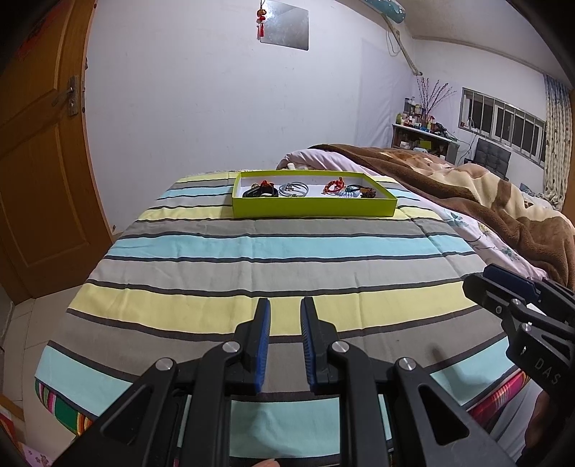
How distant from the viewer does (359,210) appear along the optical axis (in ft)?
1.130

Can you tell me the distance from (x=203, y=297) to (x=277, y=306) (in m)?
0.073

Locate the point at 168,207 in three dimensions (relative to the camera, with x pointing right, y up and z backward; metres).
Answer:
(-0.214, 0.074, -0.364)

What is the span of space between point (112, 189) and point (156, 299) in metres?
1.227

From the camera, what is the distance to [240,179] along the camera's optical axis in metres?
0.425

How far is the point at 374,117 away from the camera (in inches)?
71.13

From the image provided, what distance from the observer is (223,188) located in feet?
1.449

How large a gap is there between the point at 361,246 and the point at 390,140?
247.7 cm

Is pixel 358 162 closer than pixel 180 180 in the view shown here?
No

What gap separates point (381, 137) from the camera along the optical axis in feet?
6.599

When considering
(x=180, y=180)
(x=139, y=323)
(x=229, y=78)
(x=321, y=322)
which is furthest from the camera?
(x=229, y=78)

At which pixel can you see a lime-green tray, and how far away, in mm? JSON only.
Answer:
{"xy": [314, 208], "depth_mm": 334}

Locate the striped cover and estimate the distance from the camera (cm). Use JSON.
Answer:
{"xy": [280, 247], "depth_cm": 27.3}

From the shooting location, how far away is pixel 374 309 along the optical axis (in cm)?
19.4

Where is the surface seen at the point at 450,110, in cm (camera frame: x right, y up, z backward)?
(193.6, 159.7, -164.3)

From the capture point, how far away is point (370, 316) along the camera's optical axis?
186mm

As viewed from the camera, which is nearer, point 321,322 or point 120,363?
point 321,322

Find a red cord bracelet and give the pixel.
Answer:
(334, 186)

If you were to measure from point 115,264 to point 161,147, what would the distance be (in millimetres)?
1105

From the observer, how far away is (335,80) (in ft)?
4.505
